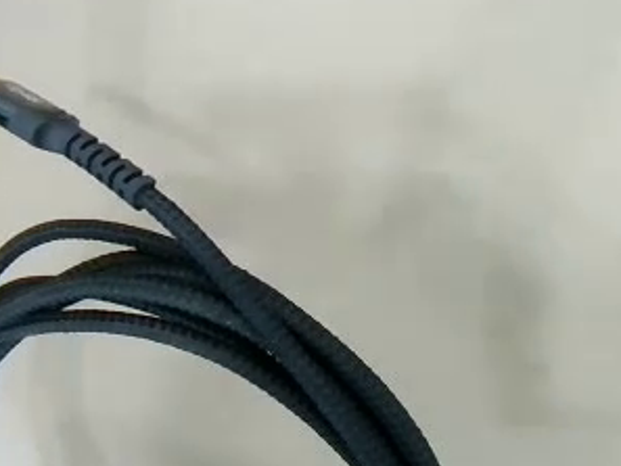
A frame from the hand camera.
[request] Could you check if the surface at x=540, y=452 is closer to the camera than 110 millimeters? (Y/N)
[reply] N.
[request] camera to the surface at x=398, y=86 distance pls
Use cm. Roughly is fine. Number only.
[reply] 25
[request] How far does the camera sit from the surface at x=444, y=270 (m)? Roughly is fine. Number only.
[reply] 0.26
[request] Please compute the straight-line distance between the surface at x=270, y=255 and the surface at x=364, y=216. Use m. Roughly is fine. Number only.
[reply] 0.04
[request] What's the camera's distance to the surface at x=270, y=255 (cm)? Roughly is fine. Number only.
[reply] 27
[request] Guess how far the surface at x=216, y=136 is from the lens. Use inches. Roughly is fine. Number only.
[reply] 10
